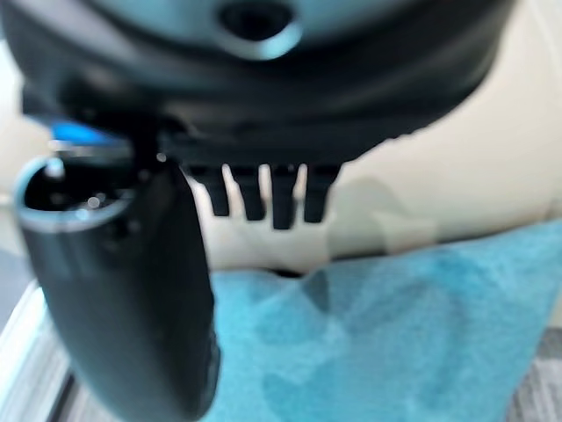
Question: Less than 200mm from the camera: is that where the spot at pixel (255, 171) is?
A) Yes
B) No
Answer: A

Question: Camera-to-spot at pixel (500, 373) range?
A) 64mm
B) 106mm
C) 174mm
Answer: C

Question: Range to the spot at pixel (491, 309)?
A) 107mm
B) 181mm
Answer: B

